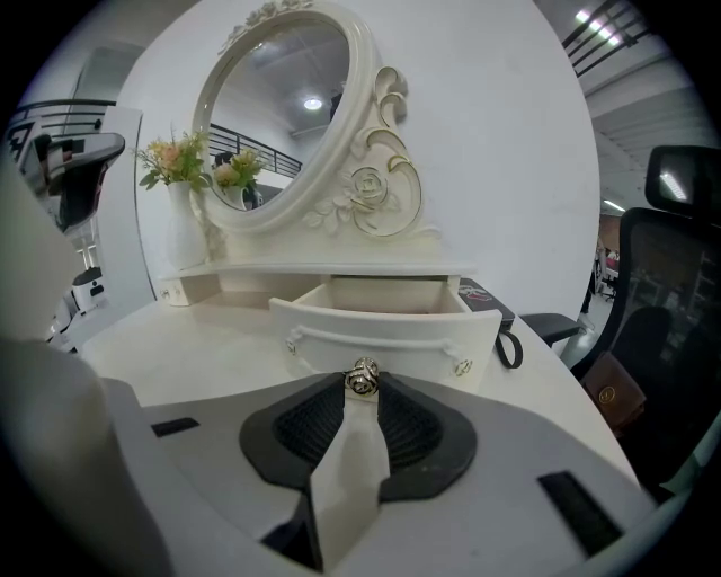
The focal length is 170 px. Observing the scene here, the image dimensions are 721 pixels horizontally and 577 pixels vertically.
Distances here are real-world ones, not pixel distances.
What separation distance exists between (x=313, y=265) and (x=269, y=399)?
0.14 m

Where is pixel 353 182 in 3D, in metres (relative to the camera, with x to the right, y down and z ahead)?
(-0.014, -0.168, 0.243)

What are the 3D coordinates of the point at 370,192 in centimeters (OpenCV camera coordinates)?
(1.2, -14.5, 23.6)

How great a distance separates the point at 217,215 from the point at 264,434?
469mm

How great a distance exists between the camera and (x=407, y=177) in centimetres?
23.3

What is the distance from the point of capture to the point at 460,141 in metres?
0.21

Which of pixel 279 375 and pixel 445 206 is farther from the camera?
pixel 445 206

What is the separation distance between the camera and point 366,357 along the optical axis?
111 millimetres

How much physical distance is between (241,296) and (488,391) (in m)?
0.46

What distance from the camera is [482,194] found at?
9.40 inches

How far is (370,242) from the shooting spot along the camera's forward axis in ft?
0.93

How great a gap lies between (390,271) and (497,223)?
0.842ft

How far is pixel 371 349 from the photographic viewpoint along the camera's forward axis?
11.0cm

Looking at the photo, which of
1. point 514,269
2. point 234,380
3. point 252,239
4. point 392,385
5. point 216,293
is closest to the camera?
point 392,385

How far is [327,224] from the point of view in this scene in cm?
28.9

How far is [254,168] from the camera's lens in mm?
381

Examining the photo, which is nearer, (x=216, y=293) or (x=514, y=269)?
(x=514, y=269)

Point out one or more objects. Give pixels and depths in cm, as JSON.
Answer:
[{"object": "round metal knob", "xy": [362, 379], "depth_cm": 10.2}]
